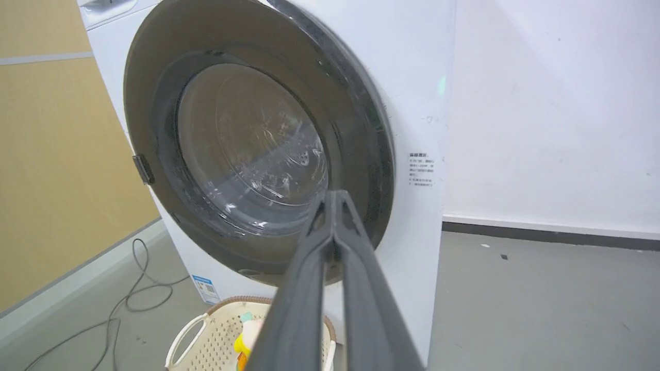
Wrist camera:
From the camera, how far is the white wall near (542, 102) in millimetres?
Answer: 663 millimetres, roughly.
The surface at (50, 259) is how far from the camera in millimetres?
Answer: I'd estimate 814 millimetres.
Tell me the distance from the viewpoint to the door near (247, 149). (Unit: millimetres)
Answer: Somewhere near 473 millimetres.
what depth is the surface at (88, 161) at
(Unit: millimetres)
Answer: About 896 millimetres from the camera.
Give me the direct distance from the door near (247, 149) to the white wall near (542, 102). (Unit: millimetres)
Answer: I get 770 millimetres.
